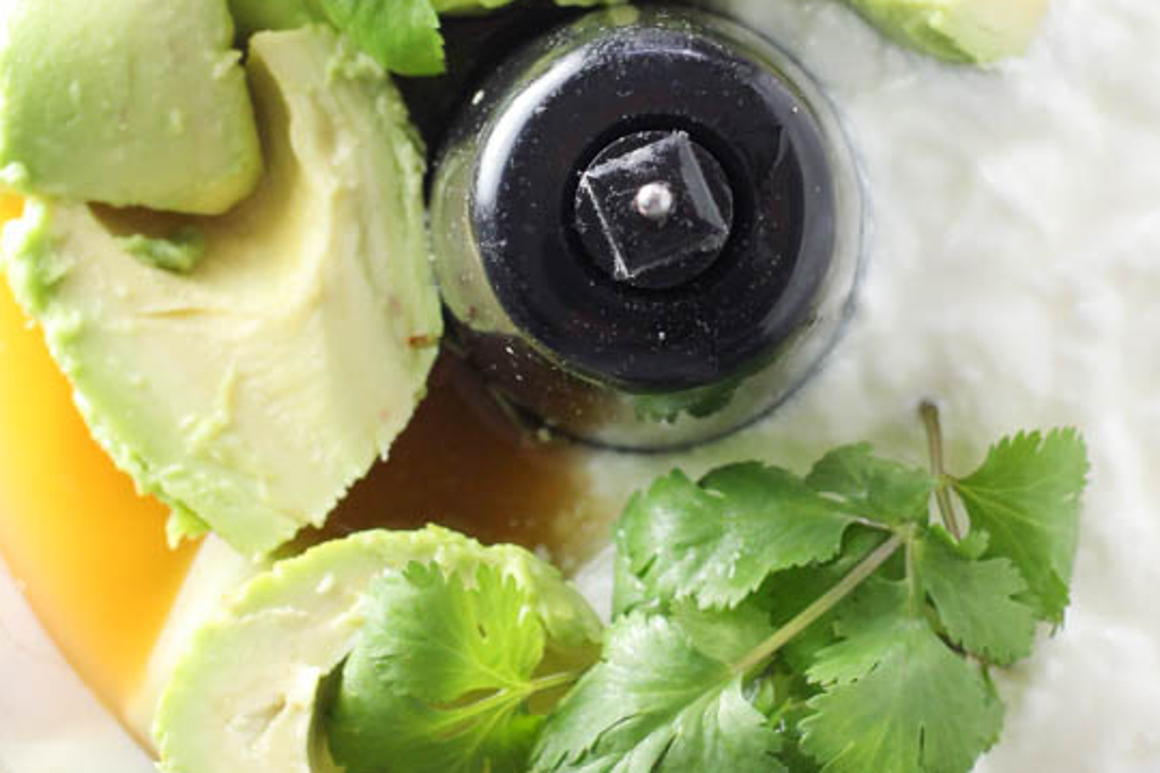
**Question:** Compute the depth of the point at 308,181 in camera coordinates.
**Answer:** 506mm.

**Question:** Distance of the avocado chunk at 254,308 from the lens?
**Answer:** About 501mm from the camera.

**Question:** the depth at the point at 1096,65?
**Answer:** Maybe 521mm.

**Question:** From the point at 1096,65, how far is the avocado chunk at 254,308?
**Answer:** Approximately 140mm.

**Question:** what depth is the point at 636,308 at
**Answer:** About 501mm.

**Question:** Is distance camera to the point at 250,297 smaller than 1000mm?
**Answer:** Yes.

